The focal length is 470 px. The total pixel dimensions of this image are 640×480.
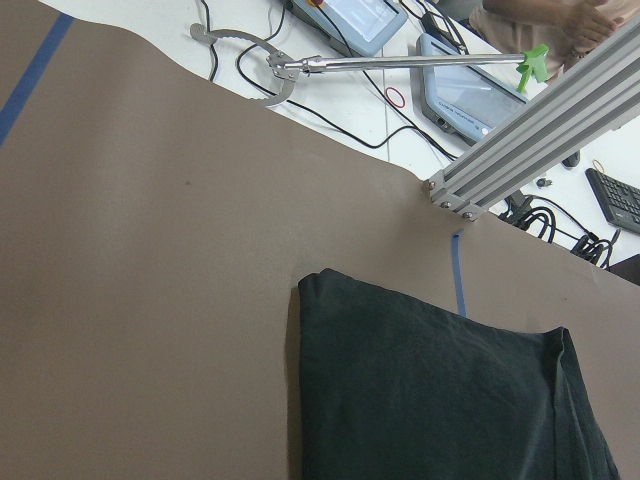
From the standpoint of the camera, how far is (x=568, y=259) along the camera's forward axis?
60.7 centimetres

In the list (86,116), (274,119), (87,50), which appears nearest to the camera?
(86,116)

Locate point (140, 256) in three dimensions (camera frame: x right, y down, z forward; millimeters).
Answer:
(-118, 9, 304)

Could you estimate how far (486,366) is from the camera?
42.1 centimetres

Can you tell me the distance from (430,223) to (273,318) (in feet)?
0.728

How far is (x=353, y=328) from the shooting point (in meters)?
0.361

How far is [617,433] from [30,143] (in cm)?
59.7

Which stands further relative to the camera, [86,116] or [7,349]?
[86,116]

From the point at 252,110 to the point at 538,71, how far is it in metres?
0.848

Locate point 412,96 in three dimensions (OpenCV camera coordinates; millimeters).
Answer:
(160, -254, 807)

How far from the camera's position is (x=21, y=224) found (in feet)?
0.900

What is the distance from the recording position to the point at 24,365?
24.3 centimetres

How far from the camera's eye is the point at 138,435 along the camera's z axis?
256mm

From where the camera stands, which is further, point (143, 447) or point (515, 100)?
point (515, 100)

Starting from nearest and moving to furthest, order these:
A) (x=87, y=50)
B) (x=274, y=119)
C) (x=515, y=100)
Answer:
(x=87, y=50)
(x=274, y=119)
(x=515, y=100)

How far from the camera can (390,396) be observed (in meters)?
0.350

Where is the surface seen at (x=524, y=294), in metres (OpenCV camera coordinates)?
(0.226, 0.057, 0.515)

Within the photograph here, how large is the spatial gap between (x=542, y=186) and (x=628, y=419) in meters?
0.513

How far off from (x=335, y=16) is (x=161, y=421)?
66.7 centimetres

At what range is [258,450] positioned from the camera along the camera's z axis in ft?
0.940

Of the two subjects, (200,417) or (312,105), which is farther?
(312,105)

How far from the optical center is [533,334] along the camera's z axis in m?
0.480

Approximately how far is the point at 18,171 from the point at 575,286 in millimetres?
596
